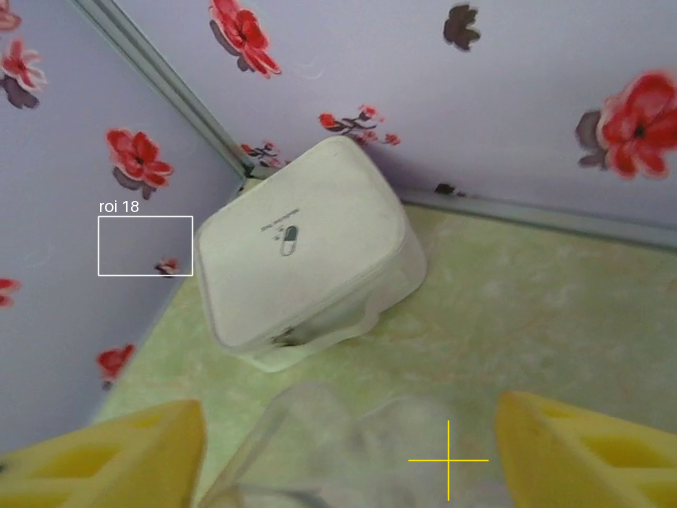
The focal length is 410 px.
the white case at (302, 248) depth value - 47.0 cm.
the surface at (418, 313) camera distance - 46.9 cm.
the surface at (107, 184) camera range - 61.1 cm.
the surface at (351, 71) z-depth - 44.7 cm.
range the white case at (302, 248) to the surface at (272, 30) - 24.3 cm.
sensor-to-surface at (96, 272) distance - 62.8 cm.
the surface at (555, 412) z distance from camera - 7.9 cm.
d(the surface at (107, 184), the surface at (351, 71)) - 40.7 cm.
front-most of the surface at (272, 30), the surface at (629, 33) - The surface at (629, 33).
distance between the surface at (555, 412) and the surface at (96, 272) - 68.9 cm.
